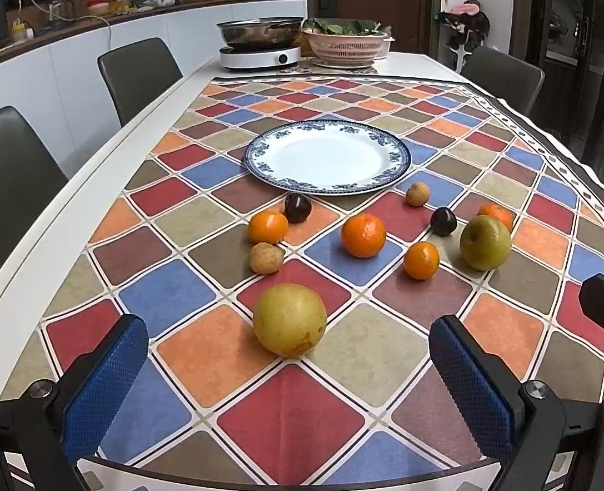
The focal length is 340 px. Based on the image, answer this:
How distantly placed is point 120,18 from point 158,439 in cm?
171.7

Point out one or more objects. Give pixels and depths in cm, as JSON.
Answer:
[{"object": "plate", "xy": [327, 158], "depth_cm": 44.0}, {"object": "tabletop", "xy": [292, 415], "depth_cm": 19.4}, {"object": "yellow pear", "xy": [289, 319], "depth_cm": 20.4}]

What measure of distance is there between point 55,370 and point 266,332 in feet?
0.560

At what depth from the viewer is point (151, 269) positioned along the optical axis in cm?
29.2

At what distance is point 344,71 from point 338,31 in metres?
0.187

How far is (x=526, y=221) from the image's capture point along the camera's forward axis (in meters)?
0.337

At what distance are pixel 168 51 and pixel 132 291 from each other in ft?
3.496

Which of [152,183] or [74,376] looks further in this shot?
[152,183]

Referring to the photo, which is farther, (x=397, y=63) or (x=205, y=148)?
(x=397, y=63)

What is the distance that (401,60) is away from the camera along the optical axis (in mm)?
1040

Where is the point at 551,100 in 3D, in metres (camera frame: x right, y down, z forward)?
(1.638, -0.896, 1.631)

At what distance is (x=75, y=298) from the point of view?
259 millimetres

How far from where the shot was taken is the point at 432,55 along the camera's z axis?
2090 millimetres

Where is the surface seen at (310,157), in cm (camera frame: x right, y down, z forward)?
(1.1, -11.7, 44.4)

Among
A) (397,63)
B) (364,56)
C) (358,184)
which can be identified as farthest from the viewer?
(397,63)

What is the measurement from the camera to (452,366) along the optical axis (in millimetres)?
93

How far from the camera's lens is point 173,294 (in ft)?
0.884

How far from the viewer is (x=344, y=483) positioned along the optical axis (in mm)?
159
